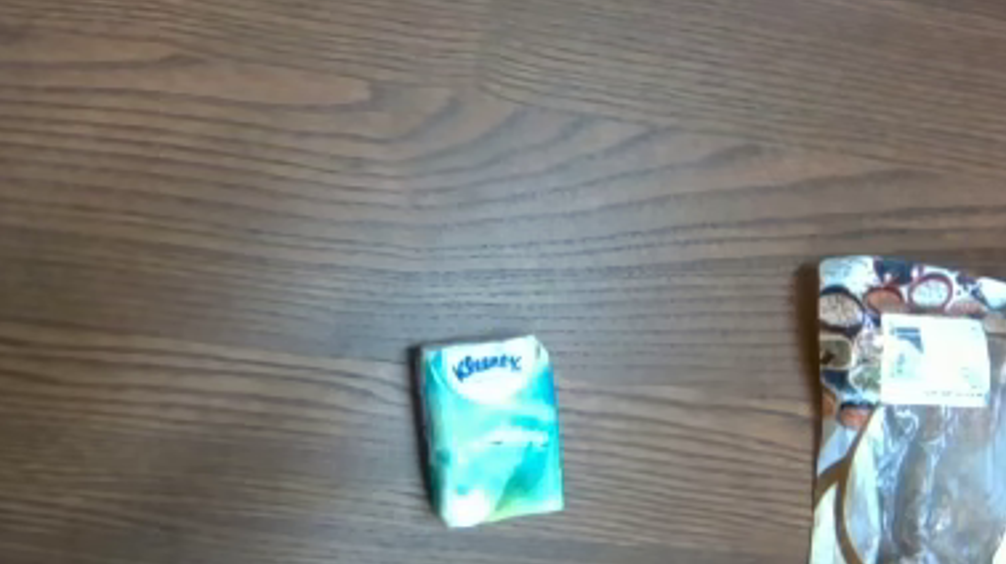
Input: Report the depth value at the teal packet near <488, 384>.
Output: 0.358 m
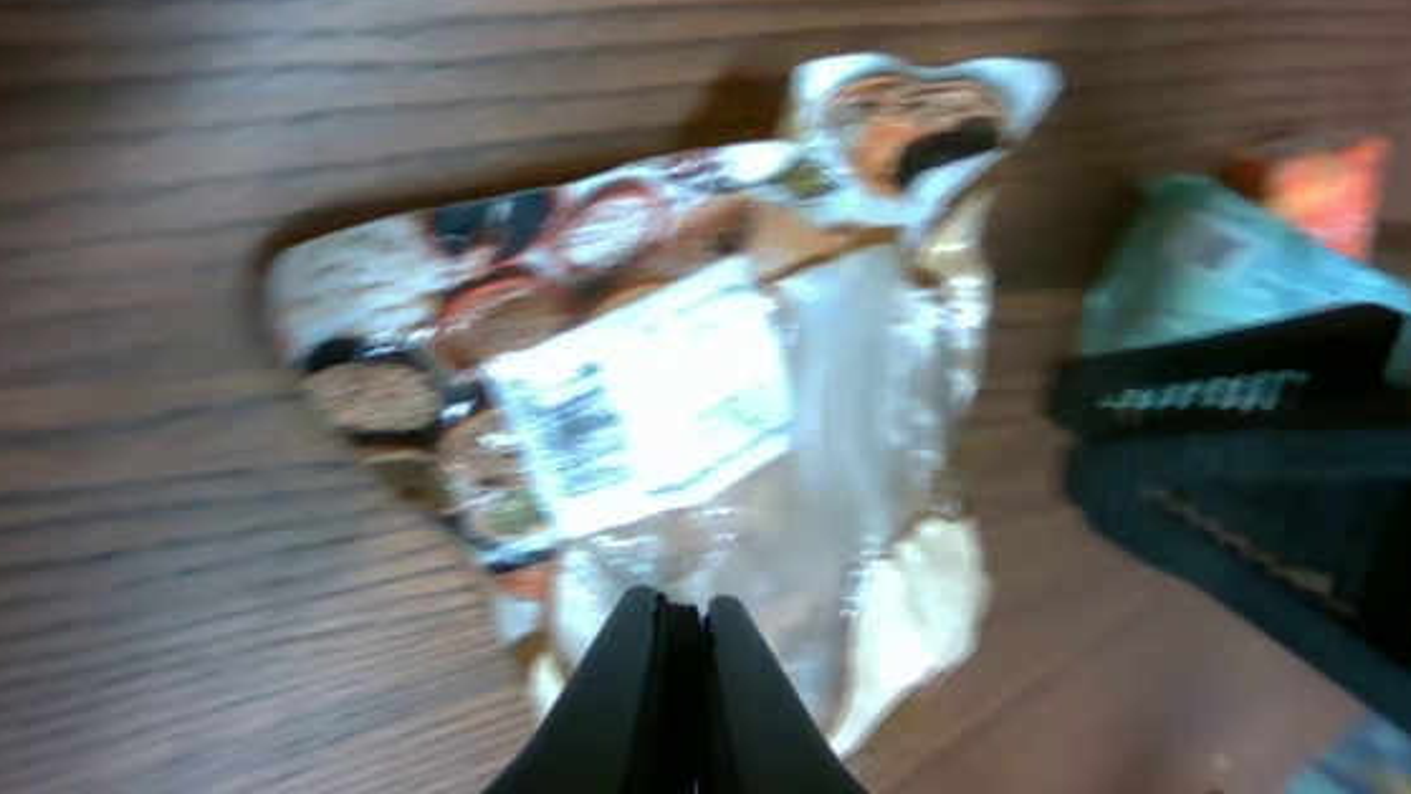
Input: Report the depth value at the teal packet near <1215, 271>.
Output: 0.241 m
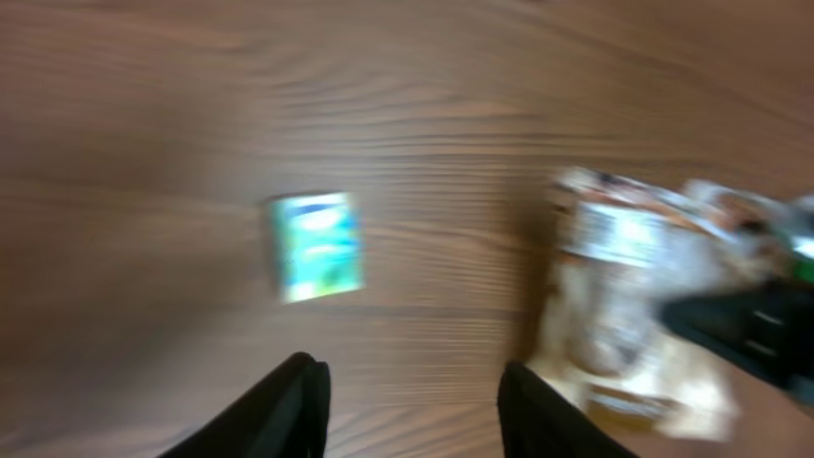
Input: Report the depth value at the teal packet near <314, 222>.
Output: 0.296 m
